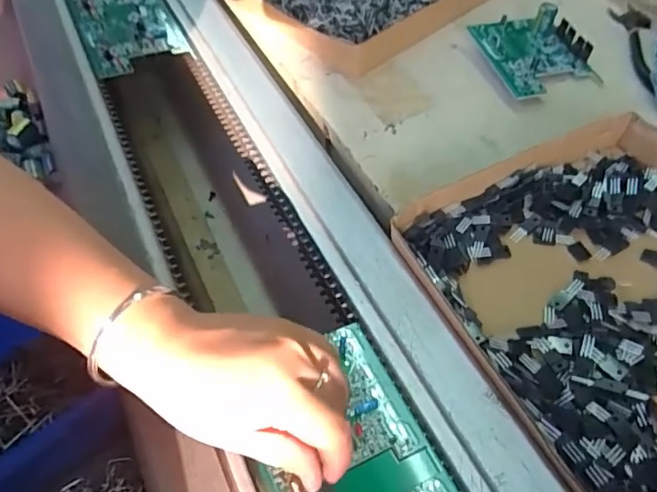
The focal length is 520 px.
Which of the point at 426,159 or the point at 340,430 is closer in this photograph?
the point at 340,430

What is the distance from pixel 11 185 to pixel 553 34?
48.8cm

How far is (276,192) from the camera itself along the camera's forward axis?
435 mm

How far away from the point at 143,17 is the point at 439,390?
1.753ft

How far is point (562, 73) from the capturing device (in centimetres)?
50.0

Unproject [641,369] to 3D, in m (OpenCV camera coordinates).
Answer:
(0.194, 0.077, 0.297)

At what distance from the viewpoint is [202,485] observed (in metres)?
0.260

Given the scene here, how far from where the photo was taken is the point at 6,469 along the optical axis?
0.891 feet

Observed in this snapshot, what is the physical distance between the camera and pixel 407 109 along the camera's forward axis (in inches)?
19.64

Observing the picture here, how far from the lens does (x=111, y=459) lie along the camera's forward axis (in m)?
0.331

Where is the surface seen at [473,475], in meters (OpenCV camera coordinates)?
(0.079, 0.124, 0.262)

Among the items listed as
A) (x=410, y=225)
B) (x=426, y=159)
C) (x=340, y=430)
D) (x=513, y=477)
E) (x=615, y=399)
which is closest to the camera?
(x=340, y=430)

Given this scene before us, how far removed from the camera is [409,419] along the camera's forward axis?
0.296m

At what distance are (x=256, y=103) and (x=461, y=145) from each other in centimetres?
18.6

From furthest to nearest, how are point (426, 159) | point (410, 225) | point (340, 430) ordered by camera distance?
1. point (426, 159)
2. point (410, 225)
3. point (340, 430)

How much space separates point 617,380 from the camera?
29.0 centimetres

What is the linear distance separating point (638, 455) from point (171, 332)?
25.9cm

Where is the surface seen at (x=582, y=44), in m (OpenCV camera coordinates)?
(0.247, -0.192, 0.500)

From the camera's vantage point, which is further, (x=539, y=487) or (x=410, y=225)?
(x=410, y=225)

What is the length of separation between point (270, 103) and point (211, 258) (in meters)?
0.158

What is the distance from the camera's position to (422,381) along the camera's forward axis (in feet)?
0.977

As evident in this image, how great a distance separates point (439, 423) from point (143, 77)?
24.83 inches

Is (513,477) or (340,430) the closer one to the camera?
(340,430)
